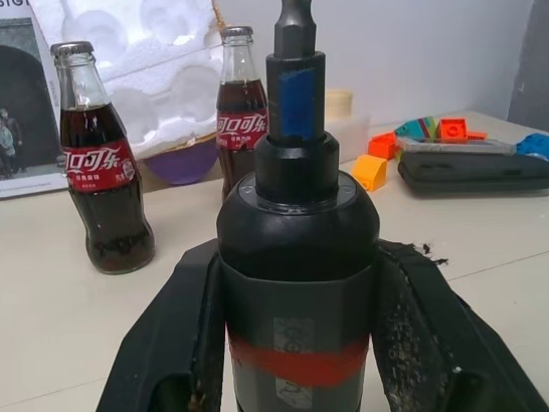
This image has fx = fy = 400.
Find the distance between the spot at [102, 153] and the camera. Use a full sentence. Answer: The distance between the lens and the spot at [102, 153] is 11.3 inches.
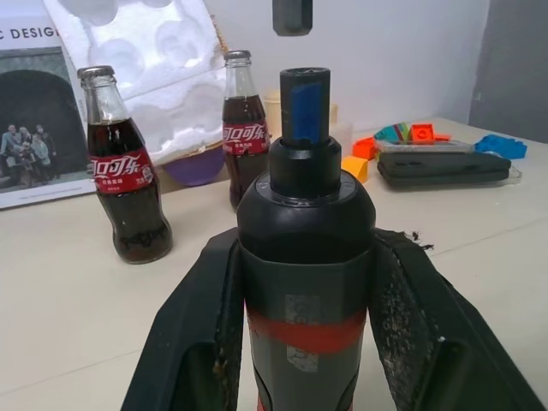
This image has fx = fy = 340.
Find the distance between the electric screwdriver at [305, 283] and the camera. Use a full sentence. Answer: The distance between the lens and the electric screwdriver at [305, 283] is 3.0 inches.
